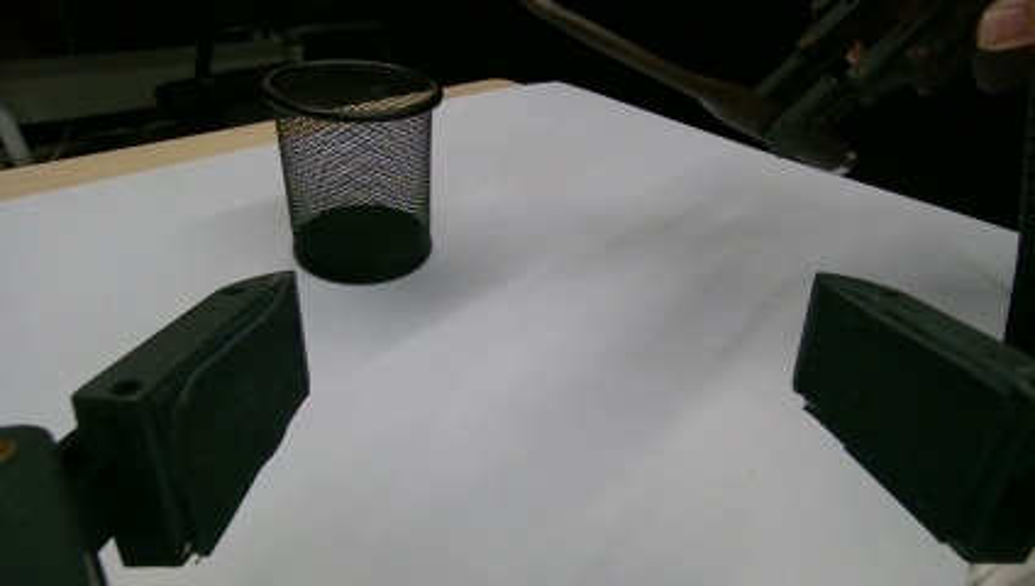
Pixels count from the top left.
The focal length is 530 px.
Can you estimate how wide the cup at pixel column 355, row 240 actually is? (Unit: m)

0.073 meters.

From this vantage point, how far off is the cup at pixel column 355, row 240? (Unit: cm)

28.4 centimeters.

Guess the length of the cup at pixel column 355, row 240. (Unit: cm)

12.7 centimeters.

